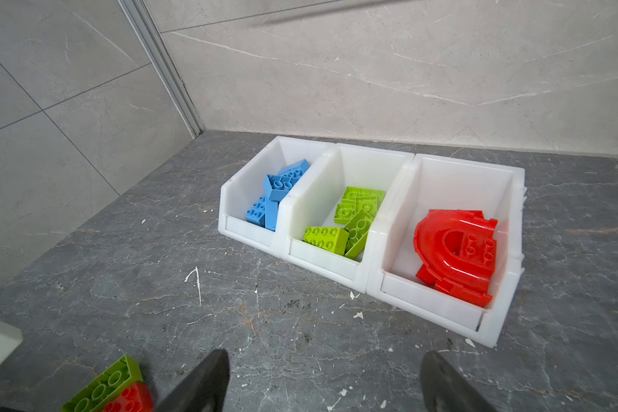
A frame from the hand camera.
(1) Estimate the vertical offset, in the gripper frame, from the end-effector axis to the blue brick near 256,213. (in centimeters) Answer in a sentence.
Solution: The gripper should go 8.2 cm down.
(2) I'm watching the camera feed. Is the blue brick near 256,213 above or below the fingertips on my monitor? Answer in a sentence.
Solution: In the image, the blue brick near 256,213 is above the fingertips.
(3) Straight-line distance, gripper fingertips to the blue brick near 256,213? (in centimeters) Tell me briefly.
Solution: About 32.5 cm.
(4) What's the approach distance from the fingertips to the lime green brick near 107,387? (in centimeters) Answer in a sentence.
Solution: The lime green brick near 107,387 is 9.6 cm ahead.
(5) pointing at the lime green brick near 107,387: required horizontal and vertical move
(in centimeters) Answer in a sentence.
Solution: It needs 22.5 cm left and 17.5 cm down.
